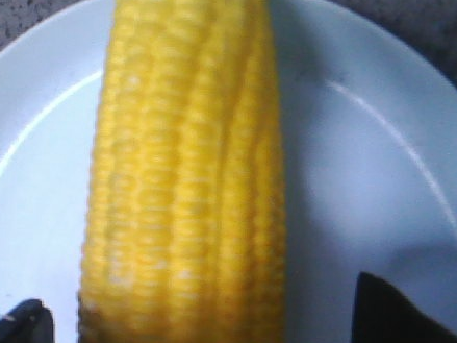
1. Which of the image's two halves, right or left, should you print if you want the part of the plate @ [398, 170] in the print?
right
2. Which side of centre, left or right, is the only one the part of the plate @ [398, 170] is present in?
right
